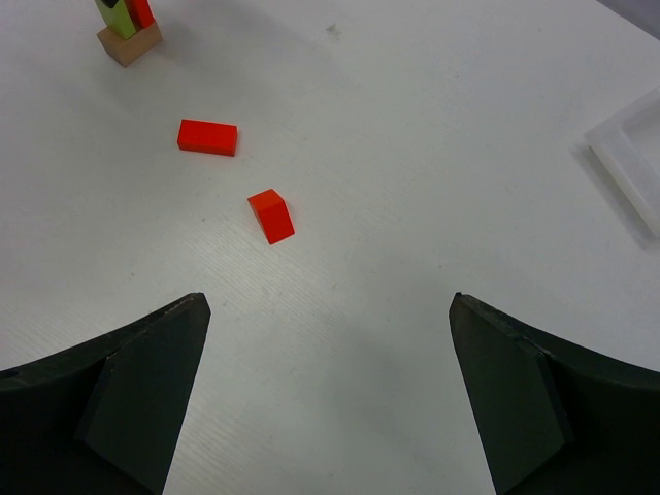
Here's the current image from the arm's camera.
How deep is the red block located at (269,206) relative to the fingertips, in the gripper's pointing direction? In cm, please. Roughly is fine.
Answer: 17cm
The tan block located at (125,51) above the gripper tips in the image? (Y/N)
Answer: Y
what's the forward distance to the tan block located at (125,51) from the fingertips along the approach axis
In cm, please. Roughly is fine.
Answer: 30cm
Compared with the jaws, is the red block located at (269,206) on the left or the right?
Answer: left
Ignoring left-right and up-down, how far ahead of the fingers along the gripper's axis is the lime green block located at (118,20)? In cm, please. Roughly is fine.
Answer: 29cm
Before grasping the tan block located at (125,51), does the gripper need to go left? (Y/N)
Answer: Y
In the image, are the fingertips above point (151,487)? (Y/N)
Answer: Y
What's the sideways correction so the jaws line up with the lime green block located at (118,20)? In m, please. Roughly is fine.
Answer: left 0.18m
